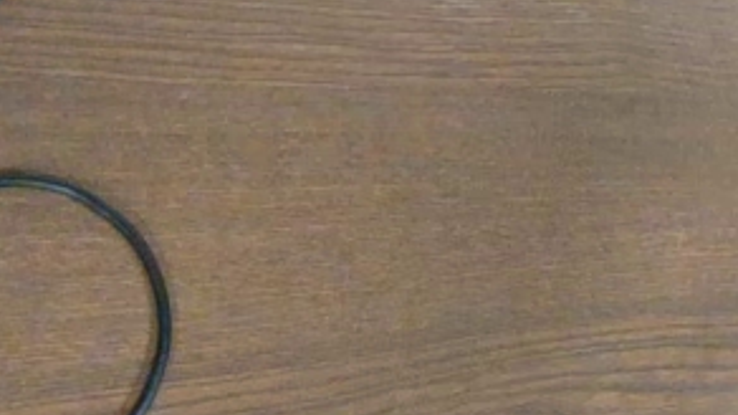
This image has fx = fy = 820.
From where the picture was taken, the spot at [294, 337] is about 14.4 in away.
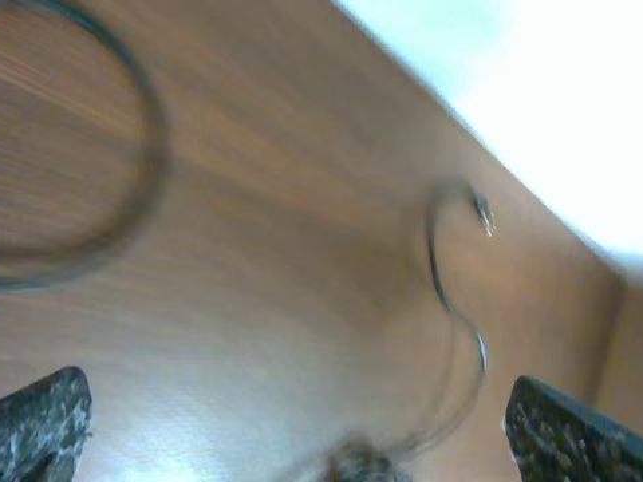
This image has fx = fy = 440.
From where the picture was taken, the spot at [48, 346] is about 8.8 in away.
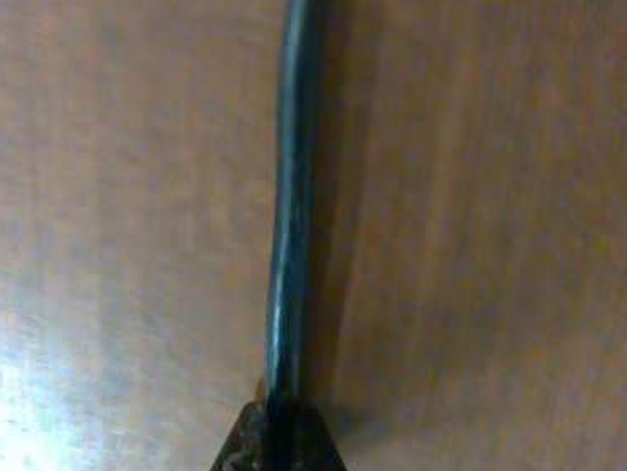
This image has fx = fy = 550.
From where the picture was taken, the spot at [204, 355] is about 3.6 in away.
